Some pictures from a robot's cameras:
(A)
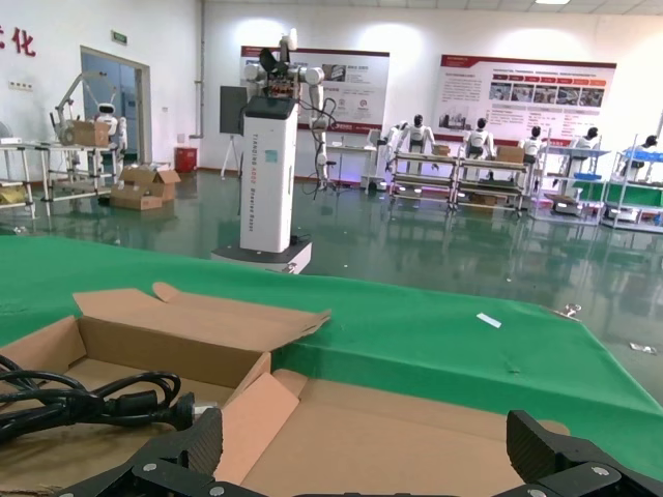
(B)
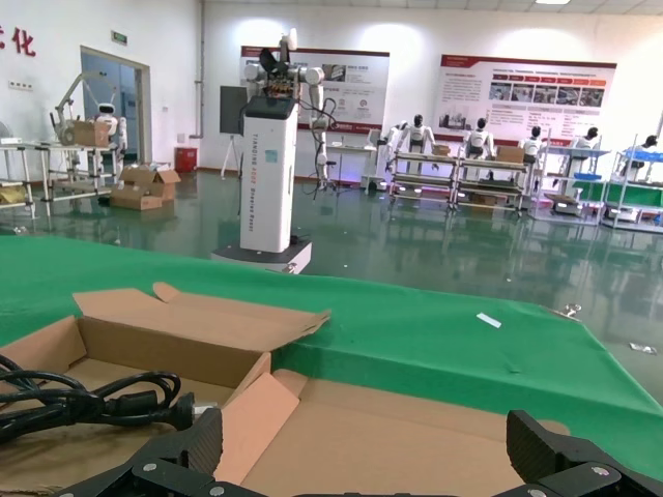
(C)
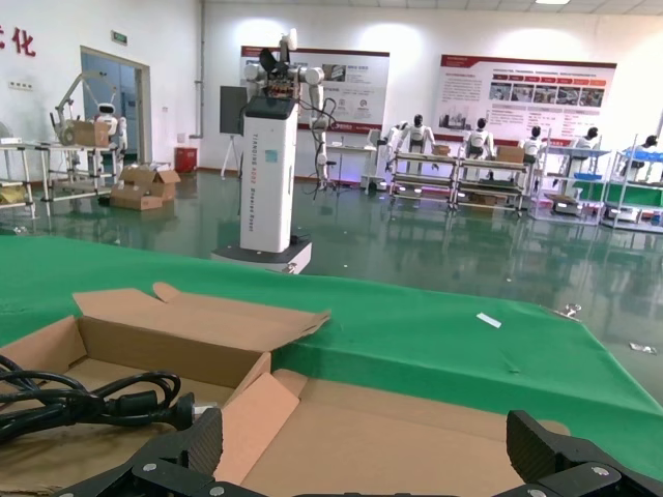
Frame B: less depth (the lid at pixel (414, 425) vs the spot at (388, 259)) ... the lid at pixel (414, 425)
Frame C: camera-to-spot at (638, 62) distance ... 18 feet
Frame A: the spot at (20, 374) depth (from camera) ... 1 foot
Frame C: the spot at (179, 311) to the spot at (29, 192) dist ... 15 feet
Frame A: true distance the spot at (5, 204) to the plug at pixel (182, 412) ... 15 feet
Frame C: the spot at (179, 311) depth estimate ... 2 feet
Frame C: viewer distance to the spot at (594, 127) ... 19 feet
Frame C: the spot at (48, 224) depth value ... 13 feet
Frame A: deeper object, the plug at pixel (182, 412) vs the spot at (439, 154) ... the spot at (439, 154)
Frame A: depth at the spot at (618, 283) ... 11 feet
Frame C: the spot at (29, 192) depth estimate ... 13 feet
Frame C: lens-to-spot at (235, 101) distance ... 21 feet
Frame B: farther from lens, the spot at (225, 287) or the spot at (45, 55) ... the spot at (45, 55)
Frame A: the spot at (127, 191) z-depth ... 16 feet
